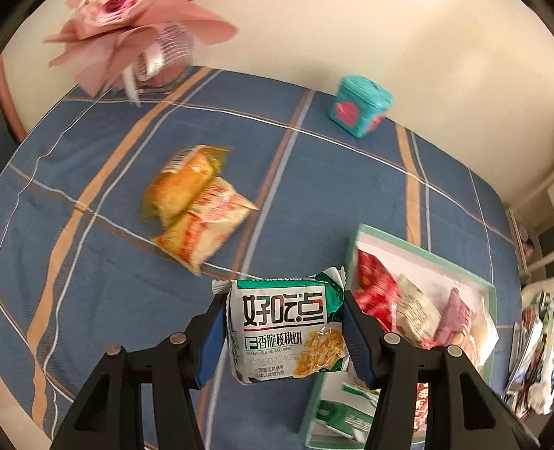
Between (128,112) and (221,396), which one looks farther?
(128,112)

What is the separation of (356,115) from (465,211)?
0.282m

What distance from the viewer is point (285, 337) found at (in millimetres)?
97

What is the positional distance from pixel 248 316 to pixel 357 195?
23.6 centimetres

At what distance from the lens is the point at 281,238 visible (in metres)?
0.239

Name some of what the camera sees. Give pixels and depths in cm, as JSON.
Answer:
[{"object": "green-and-white walnut biscuit packet", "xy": [283, 333], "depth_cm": 9.8}, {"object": "blue plaid tablecloth", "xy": [320, 190], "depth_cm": 27.5}]

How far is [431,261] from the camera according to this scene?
0.787 ft

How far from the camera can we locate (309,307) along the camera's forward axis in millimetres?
104

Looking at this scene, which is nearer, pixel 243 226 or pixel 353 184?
pixel 243 226

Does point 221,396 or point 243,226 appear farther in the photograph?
point 243,226

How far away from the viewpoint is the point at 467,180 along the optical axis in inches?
15.22

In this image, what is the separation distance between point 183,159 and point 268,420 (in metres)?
0.265

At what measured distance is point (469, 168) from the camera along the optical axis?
416 millimetres

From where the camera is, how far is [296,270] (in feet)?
0.740

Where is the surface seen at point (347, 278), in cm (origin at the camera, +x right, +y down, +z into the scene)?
(6.7, 5.0, 20.4)

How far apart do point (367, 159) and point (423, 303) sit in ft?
0.732

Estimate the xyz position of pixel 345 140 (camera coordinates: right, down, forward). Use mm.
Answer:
(109, -138, 334)

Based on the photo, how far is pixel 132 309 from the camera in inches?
6.92
